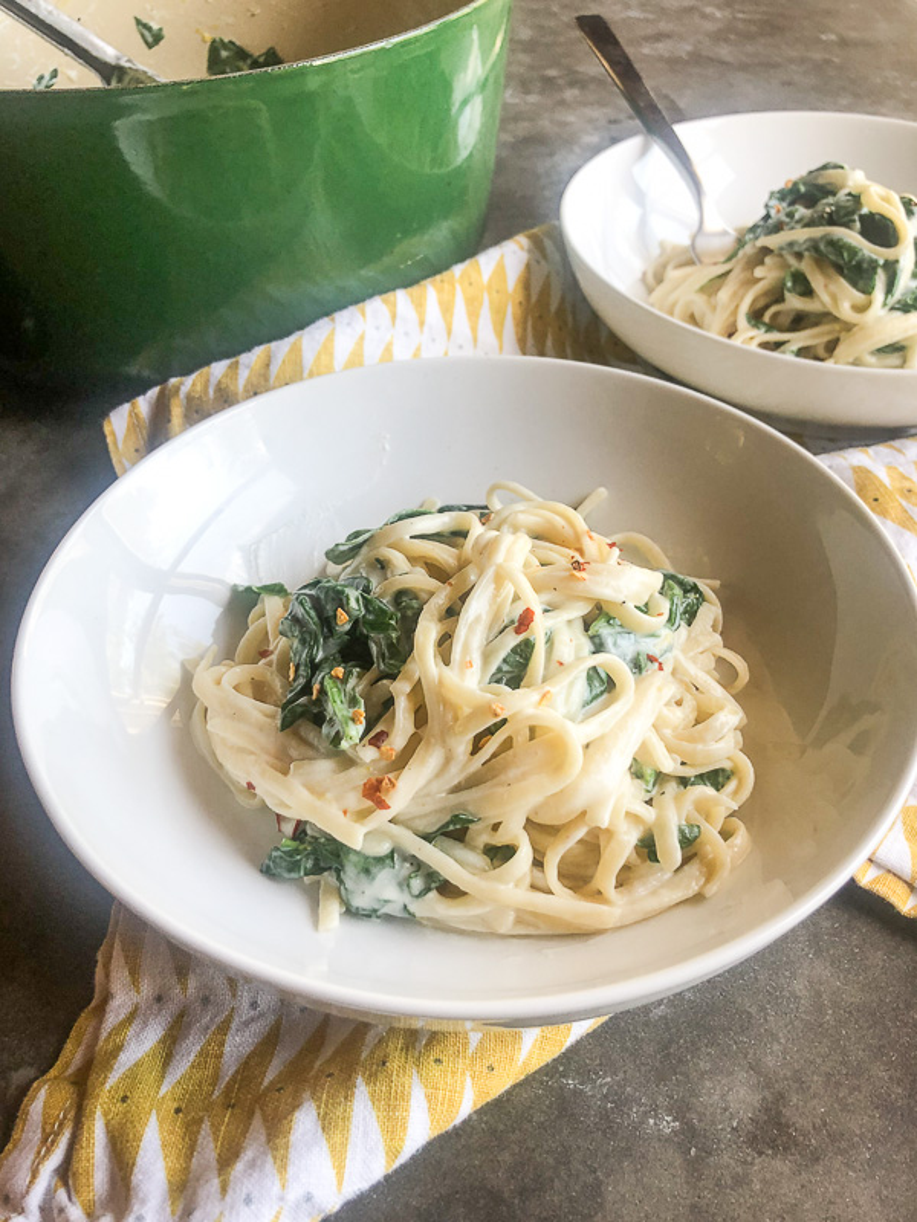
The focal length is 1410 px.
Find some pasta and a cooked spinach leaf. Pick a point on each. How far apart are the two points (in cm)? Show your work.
Pasta: at (486, 721), depth ≈ 33.7 cm
Cooked spinach leaf: at (355, 872), depth ≈ 32.6 cm
Offset across the image ≈ 4.6 cm
Depth offset = 33.7 - 32.6 = 1.1 cm
Straight-line distance = sqrt(offset across the image^2 + depth offset^2) = sqrt(4.6^2 + 1.1^2) = 4.7 cm
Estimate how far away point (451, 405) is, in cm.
42.5
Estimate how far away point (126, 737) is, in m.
0.347
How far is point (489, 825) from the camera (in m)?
0.344
